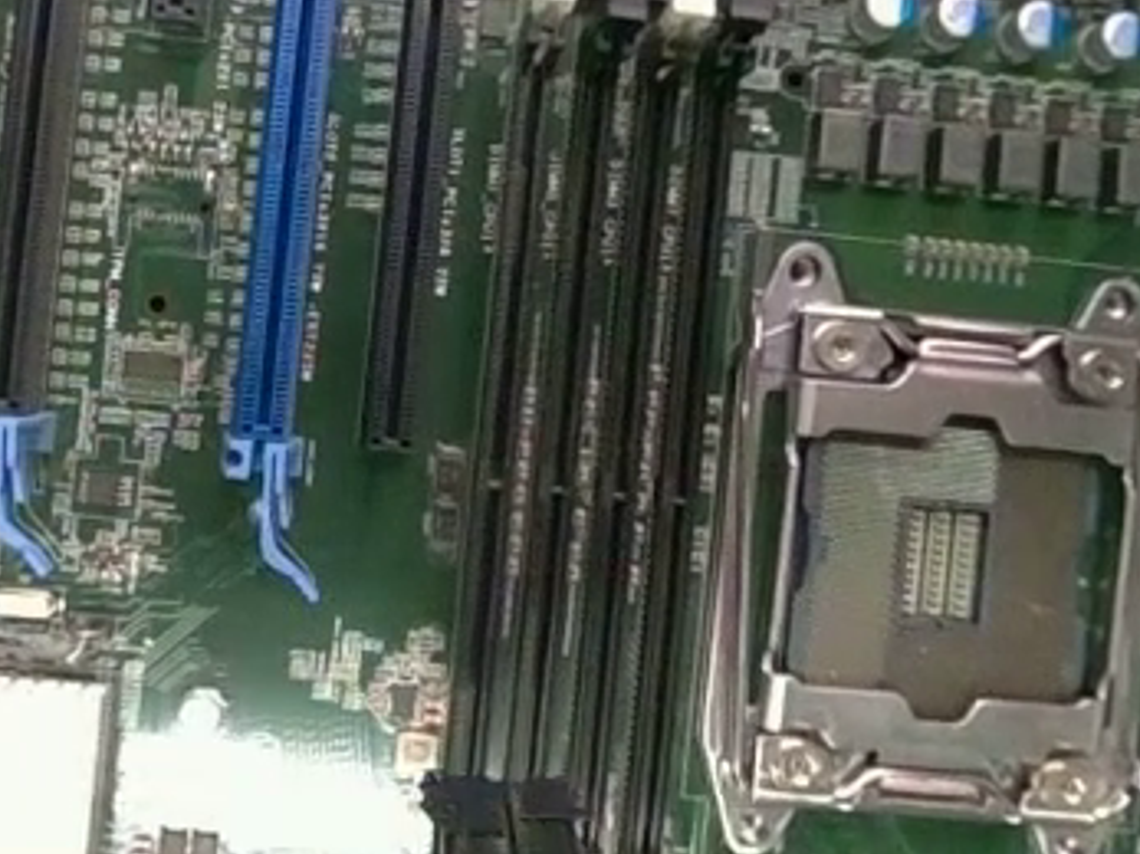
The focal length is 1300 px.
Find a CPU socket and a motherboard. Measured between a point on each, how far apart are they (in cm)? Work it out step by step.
CPU socket: pixel (941, 586), depth ≈ 21.8 cm
Motherboard: pixel (386, 224), depth ≈ 21.3 cm
Gap across the image ≈ 11.2 cm
Depth gap = 21.8 − 21.3 = 0.5 cm
Straight-line distance = √(gap across the image² + depth gap²) = √(11.2² + 0.5²) = 11.2 cm
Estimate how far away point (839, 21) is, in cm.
22.0
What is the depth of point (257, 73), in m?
0.214
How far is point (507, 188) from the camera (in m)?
0.215
